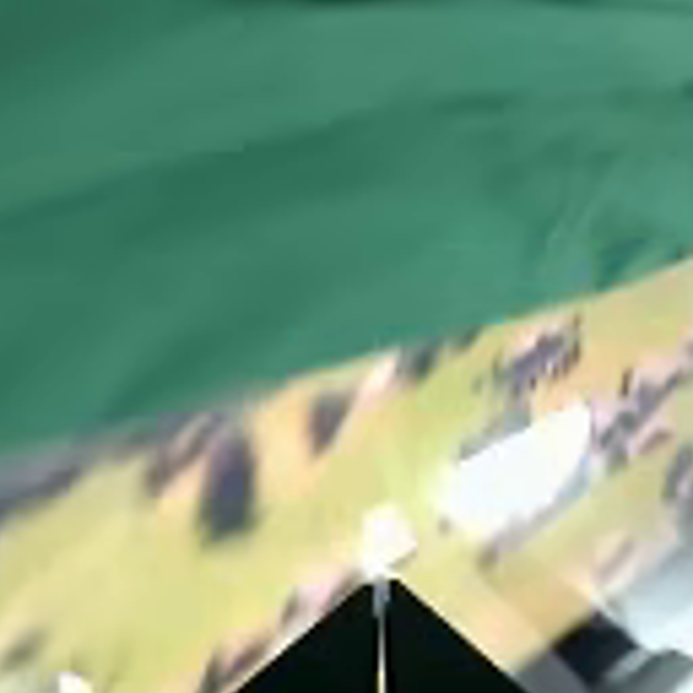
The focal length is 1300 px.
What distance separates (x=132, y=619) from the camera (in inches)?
13.42

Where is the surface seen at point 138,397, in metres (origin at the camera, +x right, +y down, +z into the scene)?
(-0.051, 0.013, 0.317)

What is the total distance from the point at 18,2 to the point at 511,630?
1.058ft

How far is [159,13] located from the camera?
0.922 feet

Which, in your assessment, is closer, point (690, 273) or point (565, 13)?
point (565, 13)

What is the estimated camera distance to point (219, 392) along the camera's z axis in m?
0.34

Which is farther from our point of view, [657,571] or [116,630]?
[657,571]

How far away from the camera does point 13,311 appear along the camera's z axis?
0.28m

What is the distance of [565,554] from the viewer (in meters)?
0.51

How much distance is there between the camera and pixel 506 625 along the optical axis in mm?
491

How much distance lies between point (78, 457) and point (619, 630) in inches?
13.27

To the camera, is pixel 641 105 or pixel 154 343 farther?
pixel 641 105

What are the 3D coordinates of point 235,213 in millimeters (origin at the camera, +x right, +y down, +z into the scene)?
(-27, -32, 322)

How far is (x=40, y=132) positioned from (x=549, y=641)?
1.096 ft

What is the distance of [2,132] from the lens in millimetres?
264

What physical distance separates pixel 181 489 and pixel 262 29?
0.389 ft

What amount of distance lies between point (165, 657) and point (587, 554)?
0.23m

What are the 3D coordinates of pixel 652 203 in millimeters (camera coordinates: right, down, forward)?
(109, -51, 465)

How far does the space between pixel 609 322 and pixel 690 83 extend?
3.51 inches

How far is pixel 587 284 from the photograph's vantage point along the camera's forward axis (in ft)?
1.50

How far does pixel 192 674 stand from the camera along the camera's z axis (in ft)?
1.20
